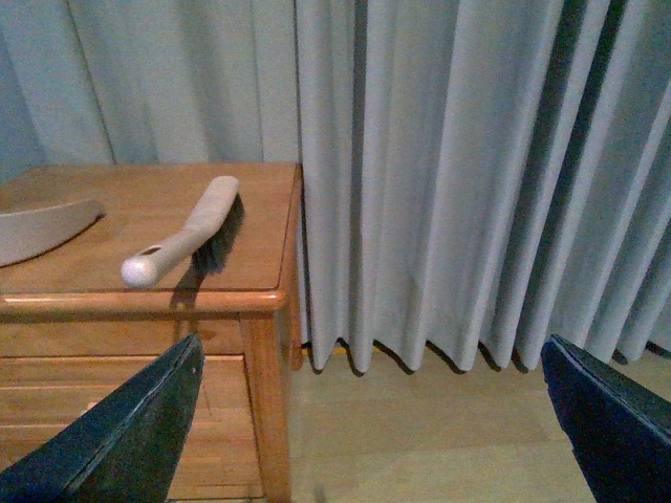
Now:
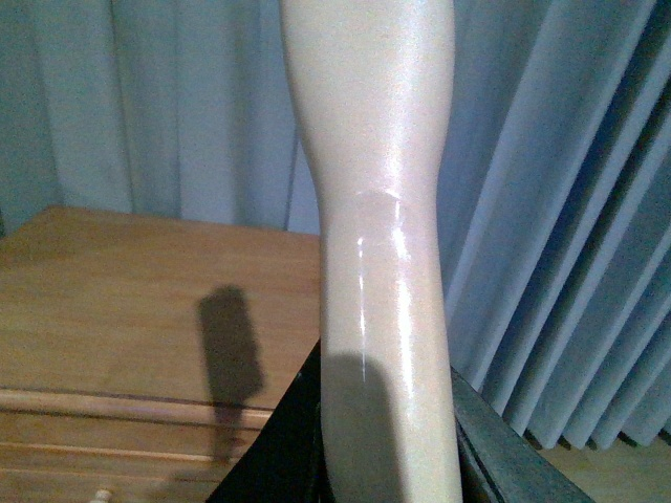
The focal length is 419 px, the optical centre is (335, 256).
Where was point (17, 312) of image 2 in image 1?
out of view
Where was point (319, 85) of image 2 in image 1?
out of view
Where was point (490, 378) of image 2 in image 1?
[498, 297]
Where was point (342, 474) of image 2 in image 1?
moved
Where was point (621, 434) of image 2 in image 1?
[650, 344]
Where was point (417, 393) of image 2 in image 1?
moved
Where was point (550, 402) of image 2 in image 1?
[566, 317]
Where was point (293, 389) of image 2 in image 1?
on the gripper
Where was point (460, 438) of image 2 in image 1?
on the gripper
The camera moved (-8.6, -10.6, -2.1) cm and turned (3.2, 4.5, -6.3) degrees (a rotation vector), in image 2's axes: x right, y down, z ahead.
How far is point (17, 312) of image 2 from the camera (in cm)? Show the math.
Same point in image 1: out of view, so can't triangulate
Estimated depth: about 51.2 cm
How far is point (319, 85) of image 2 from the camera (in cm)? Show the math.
Same point in image 1: out of view, so can't triangulate
Estimated depth: about 8.4 cm
